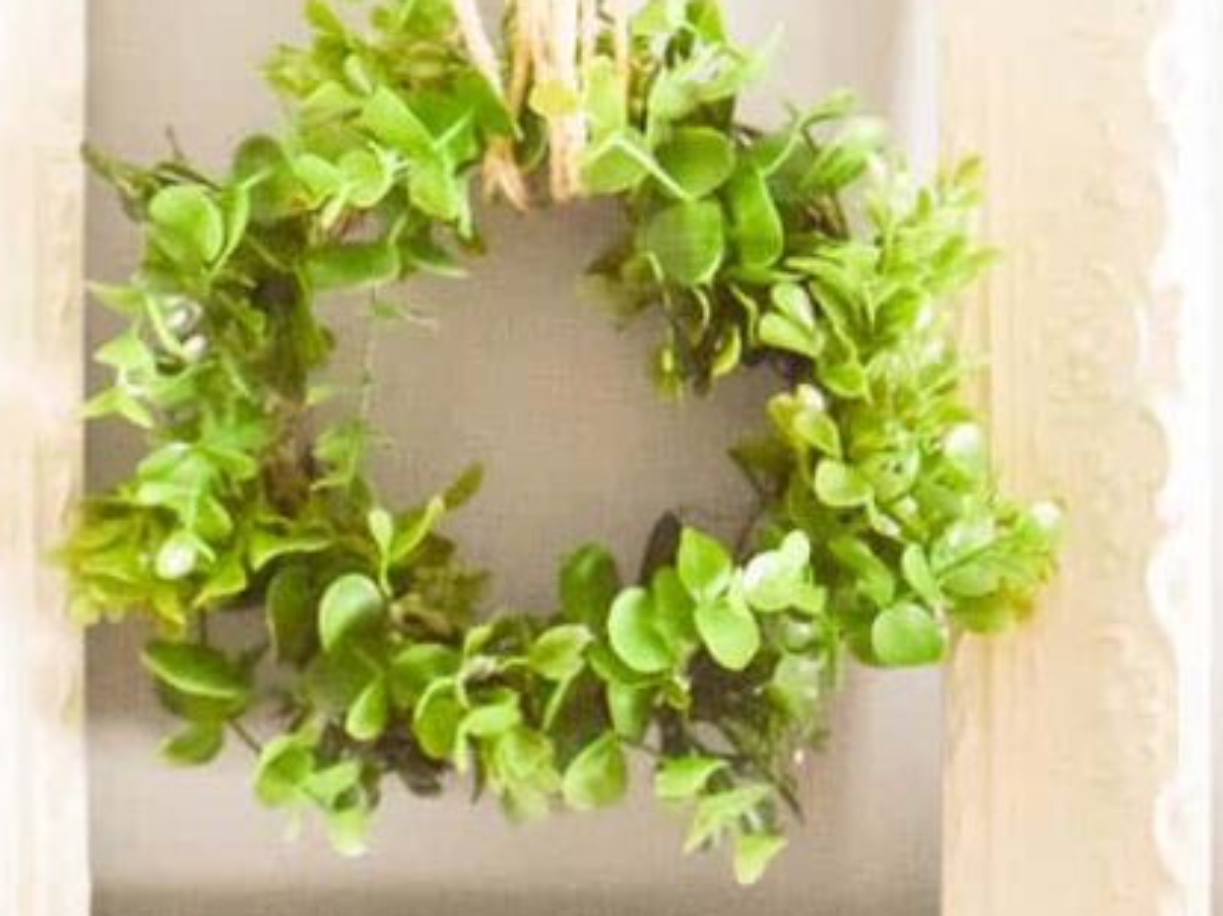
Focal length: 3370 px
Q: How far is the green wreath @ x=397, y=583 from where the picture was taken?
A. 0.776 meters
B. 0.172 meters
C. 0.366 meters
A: A
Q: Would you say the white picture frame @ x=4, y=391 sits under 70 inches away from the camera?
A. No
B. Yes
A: B
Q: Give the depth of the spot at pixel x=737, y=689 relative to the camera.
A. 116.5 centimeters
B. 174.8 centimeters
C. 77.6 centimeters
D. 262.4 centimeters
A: C
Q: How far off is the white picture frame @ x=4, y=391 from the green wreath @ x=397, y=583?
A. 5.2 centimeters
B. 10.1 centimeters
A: B
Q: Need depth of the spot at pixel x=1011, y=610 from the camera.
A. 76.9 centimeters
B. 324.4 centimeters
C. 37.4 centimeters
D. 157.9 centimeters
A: A
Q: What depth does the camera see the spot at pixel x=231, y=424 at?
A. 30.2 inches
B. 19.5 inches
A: A
